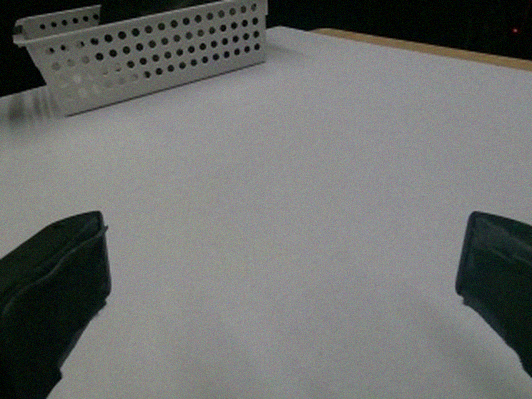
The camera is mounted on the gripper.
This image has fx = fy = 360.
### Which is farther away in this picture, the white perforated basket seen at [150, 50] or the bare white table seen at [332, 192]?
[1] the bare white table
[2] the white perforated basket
[2] the white perforated basket

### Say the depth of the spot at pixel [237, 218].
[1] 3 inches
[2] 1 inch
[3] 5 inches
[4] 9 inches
[4] 9 inches

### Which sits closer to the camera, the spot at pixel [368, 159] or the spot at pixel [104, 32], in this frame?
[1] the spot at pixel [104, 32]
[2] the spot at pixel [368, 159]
[2] the spot at pixel [368, 159]

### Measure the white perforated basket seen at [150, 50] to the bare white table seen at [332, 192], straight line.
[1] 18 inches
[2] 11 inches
[2] 11 inches

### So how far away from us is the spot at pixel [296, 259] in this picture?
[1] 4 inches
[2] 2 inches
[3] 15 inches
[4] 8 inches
[4] 8 inches

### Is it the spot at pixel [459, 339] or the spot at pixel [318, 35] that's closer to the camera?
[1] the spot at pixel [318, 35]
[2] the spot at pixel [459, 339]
[2] the spot at pixel [459, 339]

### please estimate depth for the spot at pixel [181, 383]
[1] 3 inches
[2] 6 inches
[2] 6 inches

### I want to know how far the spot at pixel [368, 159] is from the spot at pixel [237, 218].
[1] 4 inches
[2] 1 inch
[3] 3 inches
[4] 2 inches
[1] 4 inches

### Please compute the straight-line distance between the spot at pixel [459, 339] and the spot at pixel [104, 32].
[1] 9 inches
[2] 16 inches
[2] 16 inches

